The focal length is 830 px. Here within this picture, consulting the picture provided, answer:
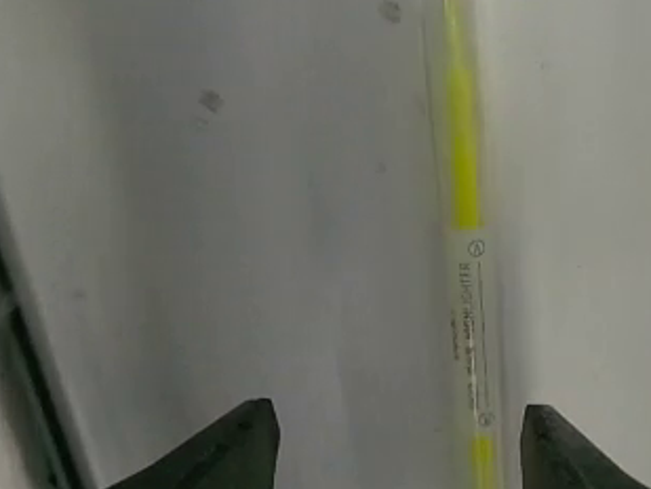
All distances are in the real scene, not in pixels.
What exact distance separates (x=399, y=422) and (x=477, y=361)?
24mm

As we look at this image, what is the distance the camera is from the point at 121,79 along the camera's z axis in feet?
0.561

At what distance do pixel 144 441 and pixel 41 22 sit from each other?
3.69 inches

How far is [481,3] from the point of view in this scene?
16.2 cm

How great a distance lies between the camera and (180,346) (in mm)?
189

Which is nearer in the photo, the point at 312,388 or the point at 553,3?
the point at 553,3

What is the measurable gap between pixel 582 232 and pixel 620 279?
1.4cm

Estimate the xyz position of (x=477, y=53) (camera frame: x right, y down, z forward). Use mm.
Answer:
(30, -38, 165)

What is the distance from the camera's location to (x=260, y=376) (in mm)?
190

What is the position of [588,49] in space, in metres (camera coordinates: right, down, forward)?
(0.053, -0.039, 0.163)

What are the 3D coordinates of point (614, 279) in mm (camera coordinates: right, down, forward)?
(64, 8, 178)

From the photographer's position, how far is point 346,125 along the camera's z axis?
171 mm

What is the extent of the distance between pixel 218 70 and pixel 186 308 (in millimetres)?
52

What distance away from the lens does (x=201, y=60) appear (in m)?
0.169

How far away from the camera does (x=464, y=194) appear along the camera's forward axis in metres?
0.174

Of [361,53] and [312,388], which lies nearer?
[361,53]

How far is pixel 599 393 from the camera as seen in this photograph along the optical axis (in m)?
0.187

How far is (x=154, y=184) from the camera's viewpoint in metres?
0.177

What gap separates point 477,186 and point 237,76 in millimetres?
53

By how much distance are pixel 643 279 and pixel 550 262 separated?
0.022 metres

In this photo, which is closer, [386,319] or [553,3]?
[553,3]
